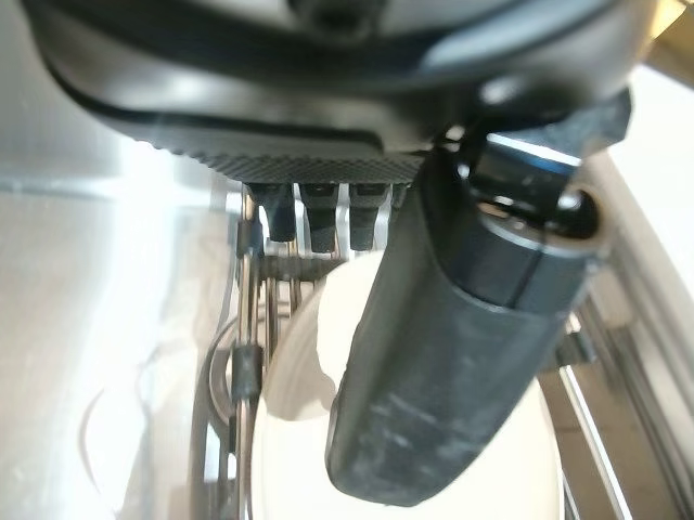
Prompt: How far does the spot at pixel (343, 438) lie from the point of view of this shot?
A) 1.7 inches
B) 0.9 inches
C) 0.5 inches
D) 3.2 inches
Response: D

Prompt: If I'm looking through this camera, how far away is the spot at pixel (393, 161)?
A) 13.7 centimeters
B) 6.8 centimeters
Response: B

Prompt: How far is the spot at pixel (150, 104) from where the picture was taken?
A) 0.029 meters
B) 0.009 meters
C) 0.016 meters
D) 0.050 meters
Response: D

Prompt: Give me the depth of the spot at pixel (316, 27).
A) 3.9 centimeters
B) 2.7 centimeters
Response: A

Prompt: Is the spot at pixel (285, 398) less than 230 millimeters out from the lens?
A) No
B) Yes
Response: B

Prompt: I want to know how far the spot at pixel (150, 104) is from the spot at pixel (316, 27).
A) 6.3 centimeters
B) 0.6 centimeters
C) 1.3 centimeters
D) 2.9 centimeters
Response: D

